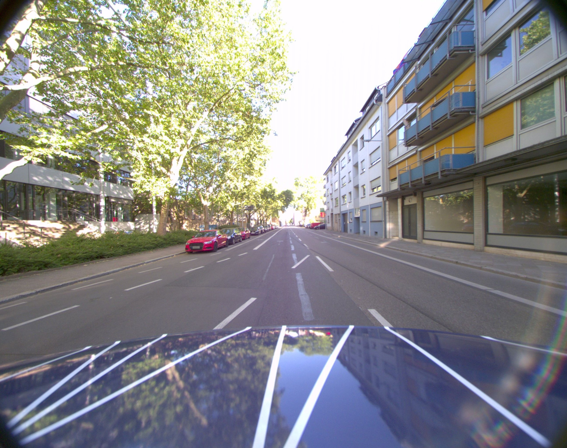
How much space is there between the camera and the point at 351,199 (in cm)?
2782

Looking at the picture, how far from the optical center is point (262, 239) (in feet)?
74.3

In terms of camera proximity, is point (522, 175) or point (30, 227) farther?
point (30, 227)

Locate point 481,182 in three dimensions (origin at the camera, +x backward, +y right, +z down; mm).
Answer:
(-8868, 8754, -1930)

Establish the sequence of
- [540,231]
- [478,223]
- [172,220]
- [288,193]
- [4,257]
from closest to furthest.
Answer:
[4,257]
[478,223]
[540,231]
[172,220]
[288,193]

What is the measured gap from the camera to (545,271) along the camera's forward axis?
20.0 feet

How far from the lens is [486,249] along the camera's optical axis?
8.81 metres

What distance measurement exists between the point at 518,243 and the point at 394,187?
9.49m

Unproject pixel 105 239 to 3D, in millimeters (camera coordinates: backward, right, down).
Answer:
(-11555, -10391, 769)

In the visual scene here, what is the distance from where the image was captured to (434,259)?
882 cm

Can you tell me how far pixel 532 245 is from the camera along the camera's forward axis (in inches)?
281

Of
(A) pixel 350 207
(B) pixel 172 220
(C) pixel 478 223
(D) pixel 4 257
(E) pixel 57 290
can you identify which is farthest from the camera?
(B) pixel 172 220

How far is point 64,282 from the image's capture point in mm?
6517

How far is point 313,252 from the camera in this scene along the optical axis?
11.8m

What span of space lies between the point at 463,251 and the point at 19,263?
17.9 metres

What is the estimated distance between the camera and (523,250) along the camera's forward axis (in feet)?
24.4

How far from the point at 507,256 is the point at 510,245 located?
42 cm

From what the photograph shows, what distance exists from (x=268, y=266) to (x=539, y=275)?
8256 millimetres

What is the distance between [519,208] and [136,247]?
78.3 ft

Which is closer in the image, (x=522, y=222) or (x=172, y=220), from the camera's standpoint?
(x=522, y=222)

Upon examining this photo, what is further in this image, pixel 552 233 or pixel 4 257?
pixel 552 233

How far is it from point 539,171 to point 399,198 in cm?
835

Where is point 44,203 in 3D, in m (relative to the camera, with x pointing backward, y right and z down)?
(-17.90, -21.53, -2.06)
